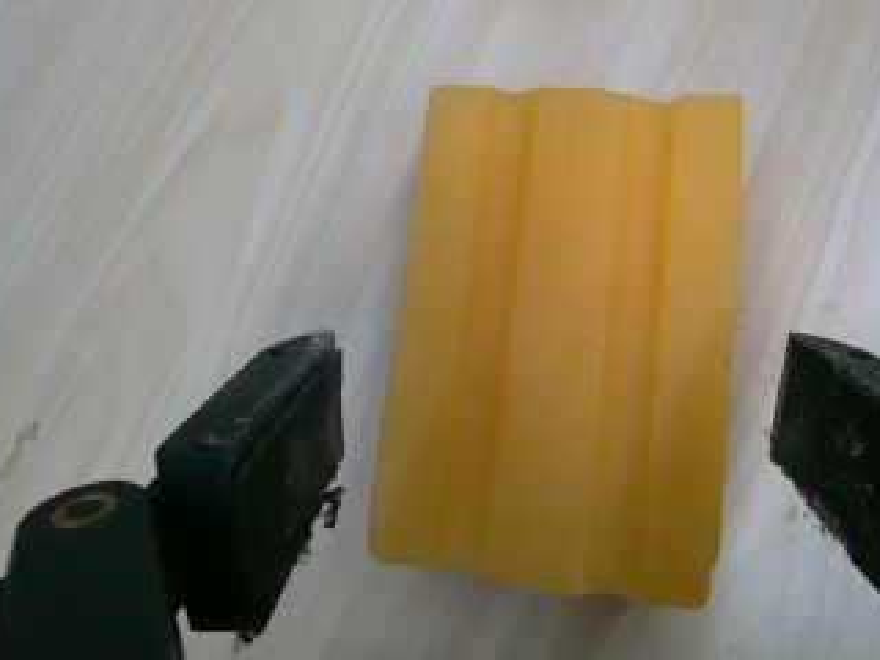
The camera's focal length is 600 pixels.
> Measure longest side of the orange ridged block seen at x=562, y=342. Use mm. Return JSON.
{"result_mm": 106}
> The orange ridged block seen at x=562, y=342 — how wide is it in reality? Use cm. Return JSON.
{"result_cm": 6.9}
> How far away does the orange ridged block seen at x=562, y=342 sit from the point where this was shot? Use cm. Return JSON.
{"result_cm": 12.3}
